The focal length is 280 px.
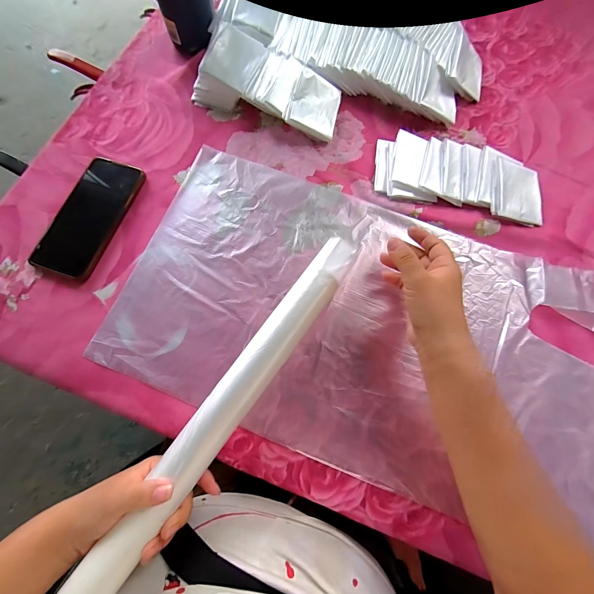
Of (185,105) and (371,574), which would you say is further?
(185,105)

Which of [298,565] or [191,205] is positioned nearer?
[298,565]

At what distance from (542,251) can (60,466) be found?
1200 millimetres

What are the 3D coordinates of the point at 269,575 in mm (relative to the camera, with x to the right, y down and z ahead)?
(-24, 243, 247)

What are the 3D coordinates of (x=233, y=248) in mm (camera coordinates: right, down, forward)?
(-78, -60, 350)

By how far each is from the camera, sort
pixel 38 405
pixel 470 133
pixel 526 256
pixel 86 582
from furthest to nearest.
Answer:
pixel 38 405 → pixel 470 133 → pixel 526 256 → pixel 86 582

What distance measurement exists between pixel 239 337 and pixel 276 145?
0.878 feet

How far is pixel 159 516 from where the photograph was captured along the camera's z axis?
0.244 m

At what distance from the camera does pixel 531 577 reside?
0.648 ft

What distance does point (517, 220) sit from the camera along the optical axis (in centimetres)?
35.8

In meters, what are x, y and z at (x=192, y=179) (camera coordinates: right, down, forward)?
(-0.138, -0.155, 0.373)

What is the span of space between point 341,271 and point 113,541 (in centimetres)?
31.4

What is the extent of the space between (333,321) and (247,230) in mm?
156

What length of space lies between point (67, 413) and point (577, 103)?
1.312 metres

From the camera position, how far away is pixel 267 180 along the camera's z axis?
0.373 meters

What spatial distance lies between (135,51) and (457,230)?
0.547m

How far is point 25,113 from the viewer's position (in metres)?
1.141

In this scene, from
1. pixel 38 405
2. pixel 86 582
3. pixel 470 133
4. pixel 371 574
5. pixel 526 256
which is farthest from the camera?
pixel 38 405

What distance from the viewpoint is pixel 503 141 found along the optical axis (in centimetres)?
39.9

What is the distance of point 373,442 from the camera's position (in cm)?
29.2

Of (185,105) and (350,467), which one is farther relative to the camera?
(185,105)

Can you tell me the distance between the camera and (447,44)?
403 mm

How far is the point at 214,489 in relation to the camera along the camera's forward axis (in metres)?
0.274
